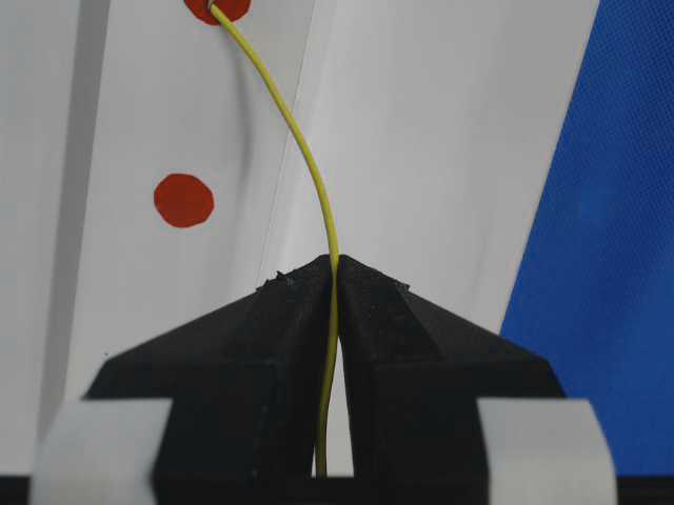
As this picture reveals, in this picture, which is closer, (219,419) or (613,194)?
(219,419)

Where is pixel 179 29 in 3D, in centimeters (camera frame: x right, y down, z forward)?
(-3.8, -5.7, 17.5)

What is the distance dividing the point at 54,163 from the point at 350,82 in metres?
0.09

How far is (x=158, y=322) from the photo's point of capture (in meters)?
0.20

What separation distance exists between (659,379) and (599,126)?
9.5 cm

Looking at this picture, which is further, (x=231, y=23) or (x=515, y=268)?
(x=515, y=268)

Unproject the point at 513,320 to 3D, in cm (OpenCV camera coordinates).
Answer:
(6.7, 2.6, 23.9)

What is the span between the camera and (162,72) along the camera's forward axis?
178 mm

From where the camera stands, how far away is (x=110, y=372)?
7.4 centimetres

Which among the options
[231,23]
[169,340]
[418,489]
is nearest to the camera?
[418,489]

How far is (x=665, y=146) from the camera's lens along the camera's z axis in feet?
0.73

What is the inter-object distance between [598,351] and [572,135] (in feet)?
0.26

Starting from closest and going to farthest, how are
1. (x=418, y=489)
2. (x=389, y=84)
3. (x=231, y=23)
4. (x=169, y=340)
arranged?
(x=418, y=489) → (x=169, y=340) → (x=231, y=23) → (x=389, y=84)

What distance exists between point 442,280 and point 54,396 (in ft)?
0.46

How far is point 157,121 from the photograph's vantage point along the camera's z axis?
18.2 centimetres

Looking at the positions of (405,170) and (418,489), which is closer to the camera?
(418,489)

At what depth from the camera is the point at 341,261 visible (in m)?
0.15

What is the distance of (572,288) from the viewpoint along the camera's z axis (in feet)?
0.77

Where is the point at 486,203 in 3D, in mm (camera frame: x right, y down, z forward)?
(54, -15, 227)

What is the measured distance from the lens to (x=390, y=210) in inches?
8.90

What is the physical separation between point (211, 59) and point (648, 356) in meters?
0.18

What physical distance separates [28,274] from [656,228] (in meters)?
0.21

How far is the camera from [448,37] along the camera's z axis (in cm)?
20.8
